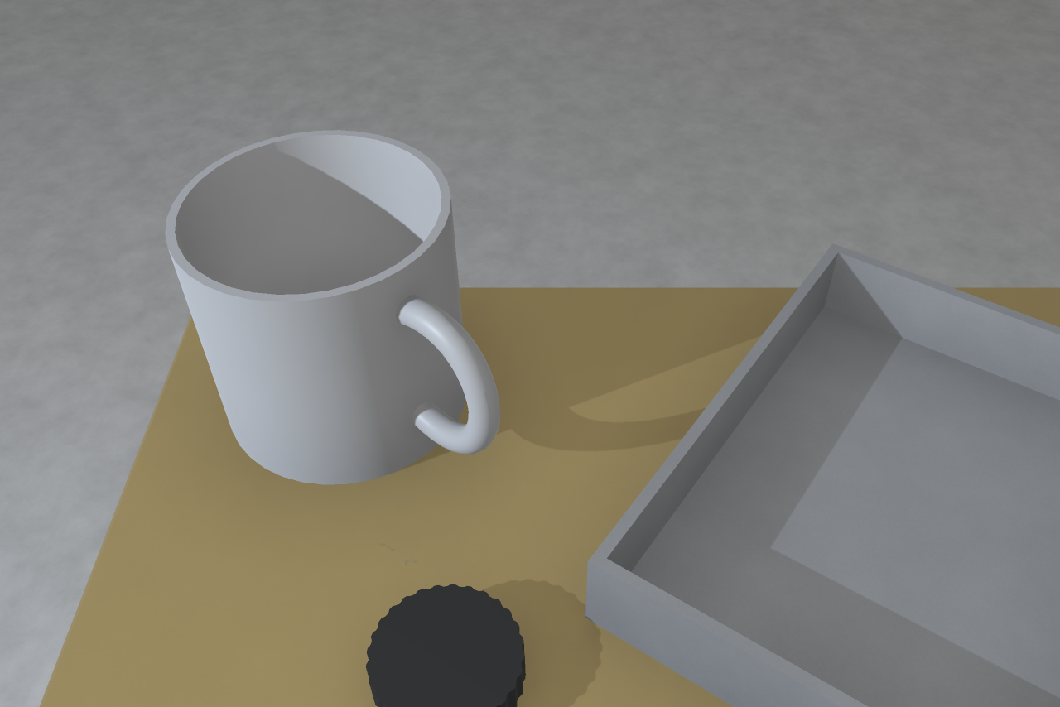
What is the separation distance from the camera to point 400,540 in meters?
0.331

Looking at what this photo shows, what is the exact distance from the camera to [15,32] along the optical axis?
246.2cm

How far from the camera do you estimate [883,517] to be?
330mm

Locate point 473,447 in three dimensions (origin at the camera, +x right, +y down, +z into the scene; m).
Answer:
(-0.018, 0.030, 0.318)

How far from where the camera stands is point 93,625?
12.22 inches

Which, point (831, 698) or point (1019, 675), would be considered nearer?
point (831, 698)

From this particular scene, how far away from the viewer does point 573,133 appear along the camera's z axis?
6.868 ft

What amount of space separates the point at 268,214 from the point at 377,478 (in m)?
0.104

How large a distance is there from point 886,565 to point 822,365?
0.089 metres

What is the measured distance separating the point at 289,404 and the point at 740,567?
15.3 centimetres

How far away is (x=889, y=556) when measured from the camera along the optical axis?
31.9cm

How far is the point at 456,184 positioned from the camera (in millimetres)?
1973

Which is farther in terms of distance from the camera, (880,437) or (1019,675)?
(880,437)

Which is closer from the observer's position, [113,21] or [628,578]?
[628,578]

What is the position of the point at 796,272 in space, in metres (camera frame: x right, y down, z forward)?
(0.471, -0.143, 1.763)

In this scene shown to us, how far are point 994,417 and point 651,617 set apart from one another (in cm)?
16.2

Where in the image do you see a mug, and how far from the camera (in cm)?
(343, 346), 30.3 cm

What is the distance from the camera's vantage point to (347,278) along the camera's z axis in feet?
1.296
